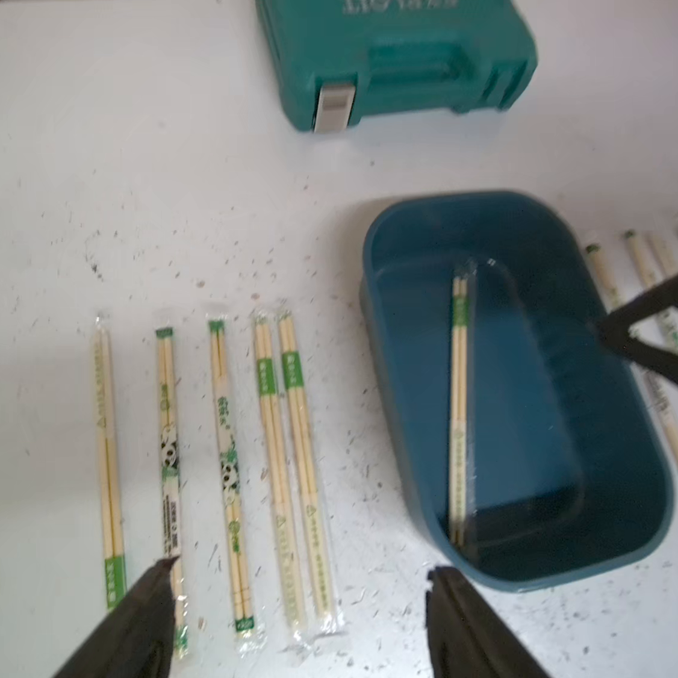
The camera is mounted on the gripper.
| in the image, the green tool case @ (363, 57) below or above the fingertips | above |
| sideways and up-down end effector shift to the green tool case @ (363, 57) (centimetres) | right by 5, then up by 15 |
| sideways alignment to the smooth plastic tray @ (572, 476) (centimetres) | right by 20 |
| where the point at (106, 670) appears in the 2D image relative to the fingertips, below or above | below |
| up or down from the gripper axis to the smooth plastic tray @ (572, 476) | down |
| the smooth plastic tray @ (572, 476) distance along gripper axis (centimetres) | 17 |
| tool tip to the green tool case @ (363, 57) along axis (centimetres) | 36 |
